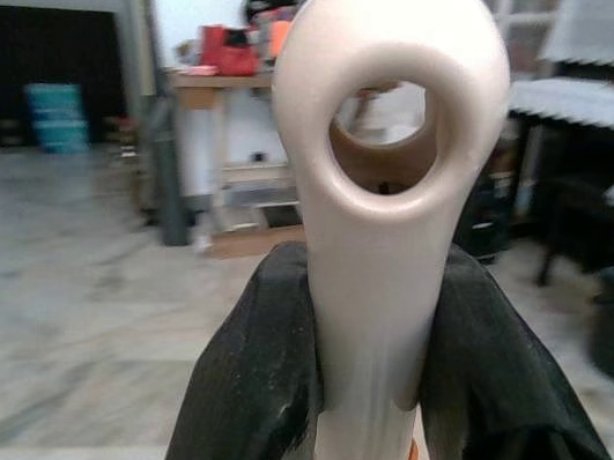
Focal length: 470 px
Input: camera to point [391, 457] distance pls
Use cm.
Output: Maybe 9.2 cm.
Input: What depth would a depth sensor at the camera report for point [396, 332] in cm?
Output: Looks like 7.0 cm.
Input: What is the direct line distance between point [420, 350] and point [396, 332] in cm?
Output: Just about 0.8 cm.
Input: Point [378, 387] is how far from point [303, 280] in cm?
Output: Just about 2.2 cm.
